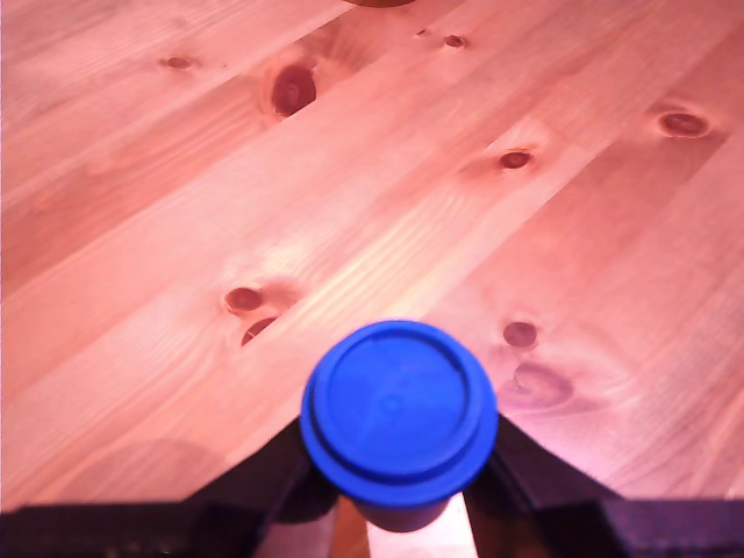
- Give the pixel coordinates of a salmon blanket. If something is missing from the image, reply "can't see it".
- can't see it
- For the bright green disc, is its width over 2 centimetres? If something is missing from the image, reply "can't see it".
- can't see it
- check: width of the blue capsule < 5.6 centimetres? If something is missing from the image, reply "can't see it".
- yep
